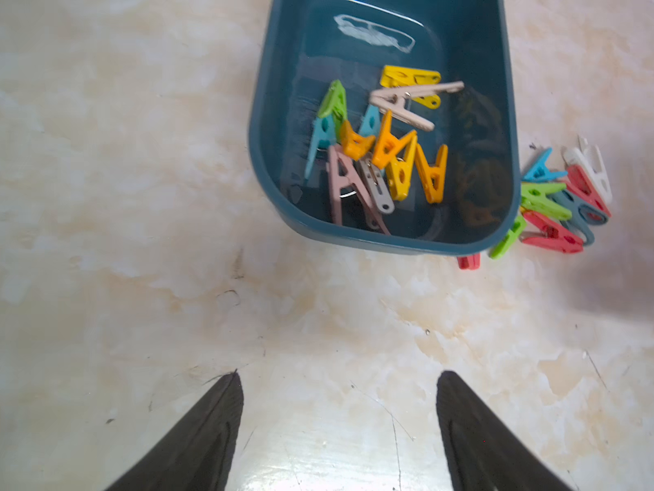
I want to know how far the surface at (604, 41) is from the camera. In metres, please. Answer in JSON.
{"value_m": 0.324}
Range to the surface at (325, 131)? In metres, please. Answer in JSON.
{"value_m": 0.204}
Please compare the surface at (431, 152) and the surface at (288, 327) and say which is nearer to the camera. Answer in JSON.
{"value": "surface at (288, 327)"}
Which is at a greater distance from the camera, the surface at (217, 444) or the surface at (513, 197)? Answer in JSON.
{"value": "surface at (513, 197)"}
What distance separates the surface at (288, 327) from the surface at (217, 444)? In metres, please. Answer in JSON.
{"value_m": 0.102}
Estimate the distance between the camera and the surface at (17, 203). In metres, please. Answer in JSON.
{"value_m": 0.171}
